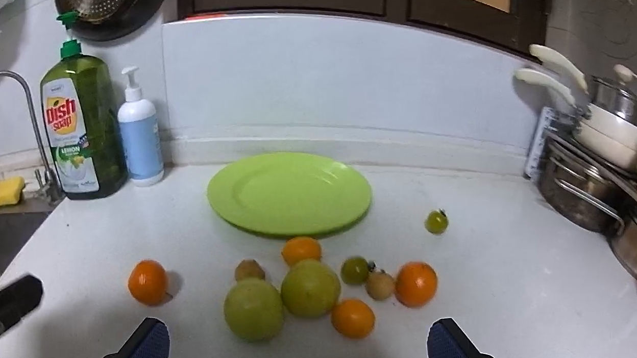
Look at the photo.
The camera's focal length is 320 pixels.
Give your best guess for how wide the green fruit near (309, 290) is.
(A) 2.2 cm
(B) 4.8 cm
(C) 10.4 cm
(B)
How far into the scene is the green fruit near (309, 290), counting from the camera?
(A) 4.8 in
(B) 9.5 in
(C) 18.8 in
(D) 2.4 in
(B)
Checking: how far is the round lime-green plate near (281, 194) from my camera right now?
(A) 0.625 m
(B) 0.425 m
(B)
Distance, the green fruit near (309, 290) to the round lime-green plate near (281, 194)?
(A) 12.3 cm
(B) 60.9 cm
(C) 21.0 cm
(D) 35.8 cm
(C)
